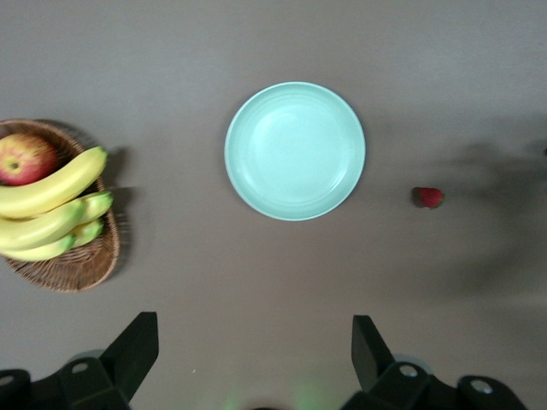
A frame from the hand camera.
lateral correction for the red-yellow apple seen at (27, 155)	left
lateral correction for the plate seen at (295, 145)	right: 3.8 centimeters
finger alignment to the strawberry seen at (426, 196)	right: 23.1 centimeters and up: 5.1 centimeters
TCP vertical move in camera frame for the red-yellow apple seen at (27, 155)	up
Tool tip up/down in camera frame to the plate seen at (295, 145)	up
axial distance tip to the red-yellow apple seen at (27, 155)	28.4 centimeters
